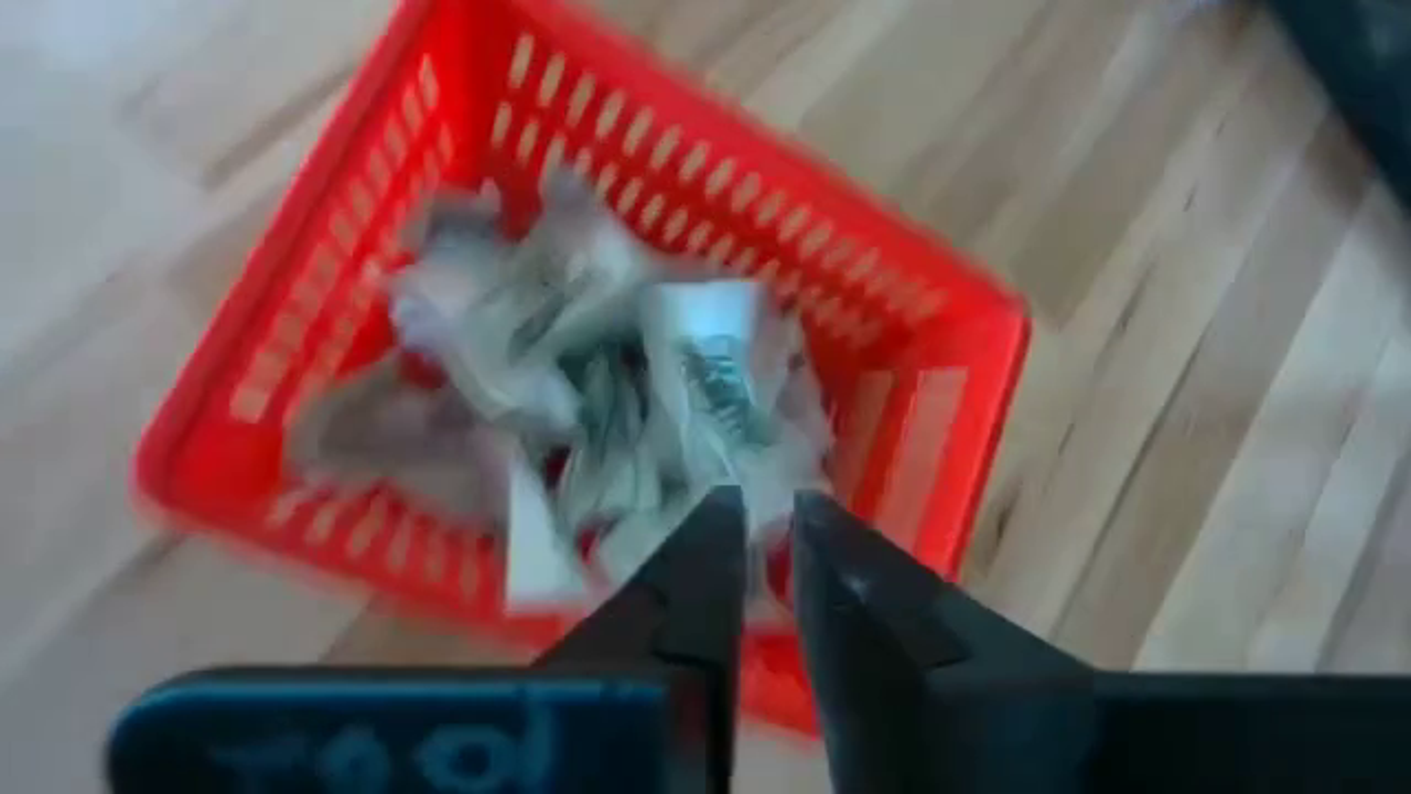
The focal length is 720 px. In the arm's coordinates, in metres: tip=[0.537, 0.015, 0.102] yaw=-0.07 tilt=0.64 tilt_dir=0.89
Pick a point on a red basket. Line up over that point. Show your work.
Red basket: at (501, 91)
Spot straight below the gripper: (643, 526)
Gap right in the image: about -0.040 m
Gap up in the image: about 0.094 m
Image right, in the arm's axes = (cos(yaw), sin(yaw)) = (cos(-0.07), sin(-0.07)) = (0.998, -0.070)
Image up, in the arm's axes = (-sin(yaw), cos(yaw)) = (0.070, 0.998)
Move = gap right * image right + gap up * image up = -0.040 * (0.998, -0.070) + 0.094 * (0.070, 0.998) = (-0.033, 0.097) m
Target = tip + move = (0.537, 0.015) + (-0.033, 0.097) = (0.504, 0.112) m
Distance to move = sqrt((-0.033)^2 + 0.097^2) = 0.102 m
Lined up before the move (within 0.02 m)? 0.102 >= 0.02, so no
